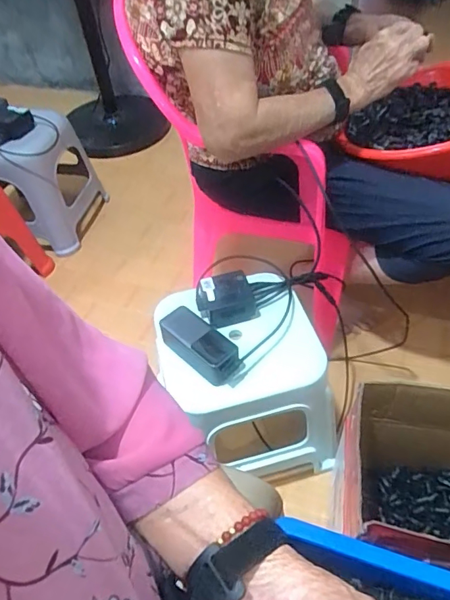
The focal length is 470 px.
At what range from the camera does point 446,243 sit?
0.750m

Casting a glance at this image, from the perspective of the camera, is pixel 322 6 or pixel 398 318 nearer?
pixel 322 6

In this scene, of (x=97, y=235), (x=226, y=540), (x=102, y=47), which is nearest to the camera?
(x=226, y=540)

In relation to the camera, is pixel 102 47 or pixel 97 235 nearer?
pixel 97 235

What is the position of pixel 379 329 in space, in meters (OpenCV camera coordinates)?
(0.374, 0.071, 1.145)

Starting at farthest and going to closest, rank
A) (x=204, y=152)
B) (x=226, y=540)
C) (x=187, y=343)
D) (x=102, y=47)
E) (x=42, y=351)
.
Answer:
1. (x=102, y=47)
2. (x=204, y=152)
3. (x=187, y=343)
4. (x=226, y=540)
5. (x=42, y=351)

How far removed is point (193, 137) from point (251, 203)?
0.558 feet

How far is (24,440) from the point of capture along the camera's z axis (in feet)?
0.750

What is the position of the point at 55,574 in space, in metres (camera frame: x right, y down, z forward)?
(-0.079, 0.128, 0.220)

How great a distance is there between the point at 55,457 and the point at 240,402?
504 mm

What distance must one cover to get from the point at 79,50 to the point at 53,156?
985 millimetres

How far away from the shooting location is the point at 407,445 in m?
0.768

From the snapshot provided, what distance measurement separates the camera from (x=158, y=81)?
0.762 m

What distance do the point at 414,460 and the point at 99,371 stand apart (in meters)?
0.645

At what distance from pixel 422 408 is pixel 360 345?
1.225 feet

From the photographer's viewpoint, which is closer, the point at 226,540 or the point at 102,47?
the point at 226,540

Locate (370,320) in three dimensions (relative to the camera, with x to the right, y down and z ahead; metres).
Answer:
(0.354, 0.049, 1.148)

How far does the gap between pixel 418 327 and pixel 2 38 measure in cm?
210.7

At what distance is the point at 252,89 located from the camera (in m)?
0.654

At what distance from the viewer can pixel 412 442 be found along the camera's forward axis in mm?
757

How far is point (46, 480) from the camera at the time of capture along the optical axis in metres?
0.232

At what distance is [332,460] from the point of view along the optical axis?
881 millimetres

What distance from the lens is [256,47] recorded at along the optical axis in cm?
71.2
